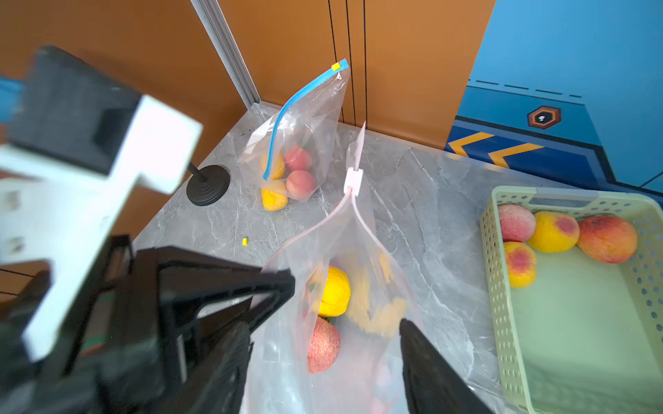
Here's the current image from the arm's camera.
Comparing the surface at (176, 351) and the surface at (130, 128), the more distant object is the surface at (176, 351).
The surface at (94, 379) lies at roughly 7.0 centimetres from the camera.
Measured from the camera, the surface at (319, 16) is 47.3 centimetres away.
The depth of the surface at (371, 159) exceeds that of the surface at (379, 13) by 15.2 centimetres.
The estimated depth of the surface at (185, 235) from the camera is 55.7 centimetres.
The surface at (371, 159) and the surface at (185, 235) sit about 47.8 centimetres from each other.
